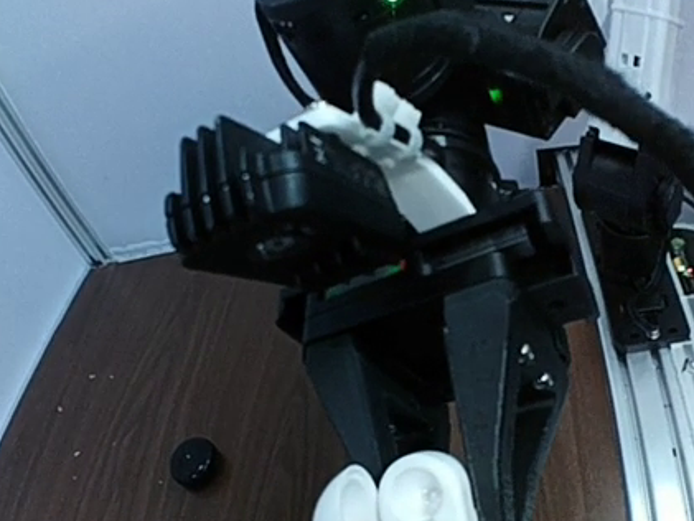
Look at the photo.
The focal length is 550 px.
Compute the norm of the vector from the point at (407, 129) to the point at (501, 513). In inches, please. Spell it out.
four inches

Can you tell how far the point at (407, 129) is from the camera in inches? Spell it out.
five inches

So how far away from us is the point at (531, 449) in this picture in inches? Spell it out.
six inches

